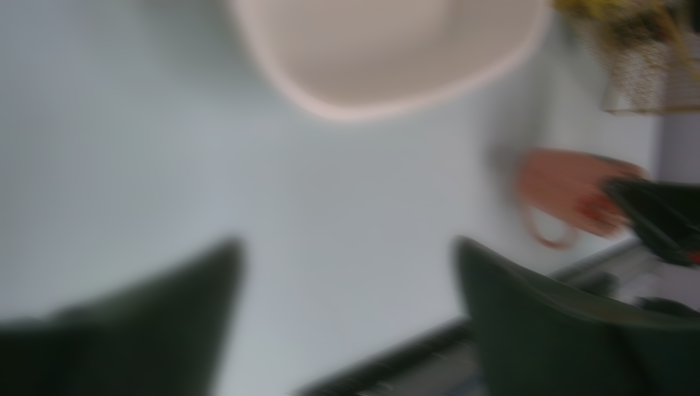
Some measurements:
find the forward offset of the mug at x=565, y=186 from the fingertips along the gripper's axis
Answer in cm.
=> approximately 15.8 cm
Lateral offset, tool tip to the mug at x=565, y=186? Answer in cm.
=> 21.8 cm right
